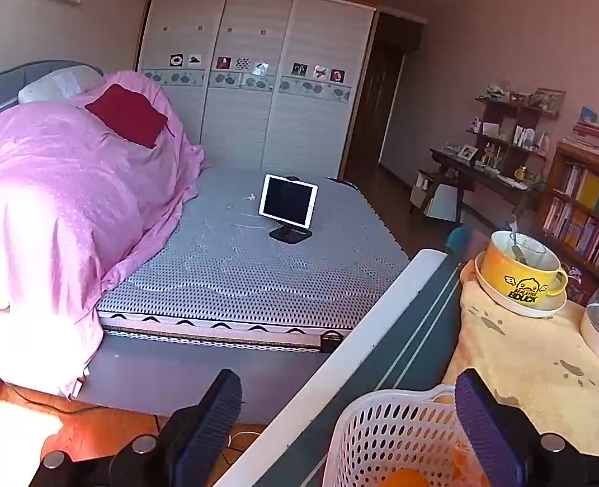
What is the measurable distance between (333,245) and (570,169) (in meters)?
1.506

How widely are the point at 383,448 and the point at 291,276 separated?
35.47 inches

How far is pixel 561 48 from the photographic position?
1690 millimetres

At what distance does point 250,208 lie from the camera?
5.358 ft

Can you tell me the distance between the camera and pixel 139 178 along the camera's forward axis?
46.46 inches

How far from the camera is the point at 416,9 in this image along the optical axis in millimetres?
3820

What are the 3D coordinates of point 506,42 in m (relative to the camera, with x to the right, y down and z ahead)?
(1.798, -1.953, 2.359)

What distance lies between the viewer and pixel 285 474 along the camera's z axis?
0.226 meters

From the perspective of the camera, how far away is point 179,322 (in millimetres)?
864

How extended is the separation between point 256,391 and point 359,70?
3246mm

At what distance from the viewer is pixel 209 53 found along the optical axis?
3.055m

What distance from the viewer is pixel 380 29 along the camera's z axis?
13.991ft

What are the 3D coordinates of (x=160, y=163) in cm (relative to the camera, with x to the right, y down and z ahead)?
(-64.6, -37.9, 148.2)

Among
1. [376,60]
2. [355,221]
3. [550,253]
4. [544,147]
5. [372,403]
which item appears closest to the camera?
[372,403]

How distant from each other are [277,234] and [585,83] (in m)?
2.188

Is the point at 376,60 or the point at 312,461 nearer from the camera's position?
the point at 312,461

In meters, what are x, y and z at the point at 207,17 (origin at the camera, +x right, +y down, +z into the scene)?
(-1.003, -2.316, 2.884)

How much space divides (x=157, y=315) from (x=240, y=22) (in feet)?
10.538

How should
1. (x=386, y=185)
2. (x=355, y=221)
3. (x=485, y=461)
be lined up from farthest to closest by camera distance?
(x=386, y=185), (x=355, y=221), (x=485, y=461)

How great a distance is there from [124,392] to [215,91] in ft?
10.149

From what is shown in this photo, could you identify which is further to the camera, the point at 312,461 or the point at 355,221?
the point at 355,221

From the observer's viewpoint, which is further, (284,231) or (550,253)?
(284,231)

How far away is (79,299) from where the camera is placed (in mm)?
781
